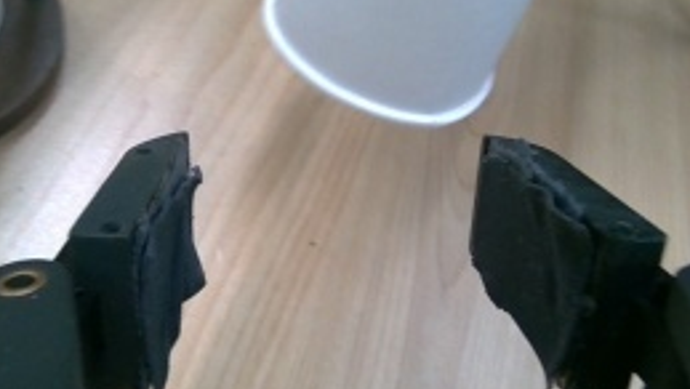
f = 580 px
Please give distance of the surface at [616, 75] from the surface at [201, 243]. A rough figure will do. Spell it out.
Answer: twenty-four centimetres
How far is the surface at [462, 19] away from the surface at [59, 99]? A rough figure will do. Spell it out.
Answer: fourteen centimetres
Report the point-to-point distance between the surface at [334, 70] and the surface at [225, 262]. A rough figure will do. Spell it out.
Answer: eight centimetres
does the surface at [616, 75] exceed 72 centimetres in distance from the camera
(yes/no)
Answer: no
